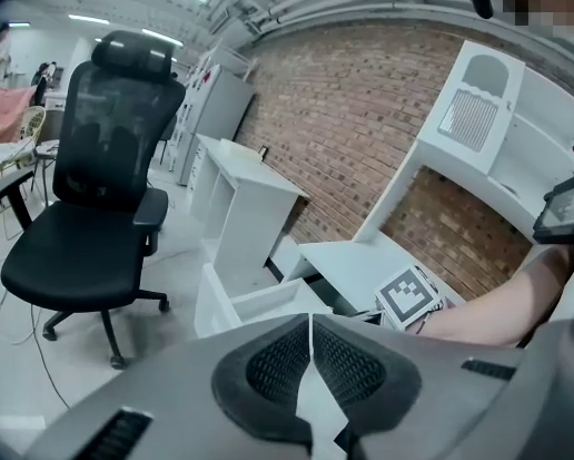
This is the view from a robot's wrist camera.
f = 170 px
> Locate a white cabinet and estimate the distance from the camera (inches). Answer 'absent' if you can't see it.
(248, 198), 37.1 inches
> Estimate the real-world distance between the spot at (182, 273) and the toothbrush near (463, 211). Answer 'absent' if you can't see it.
absent
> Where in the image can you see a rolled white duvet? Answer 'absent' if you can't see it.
absent
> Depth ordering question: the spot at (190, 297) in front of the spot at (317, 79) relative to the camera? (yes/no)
yes
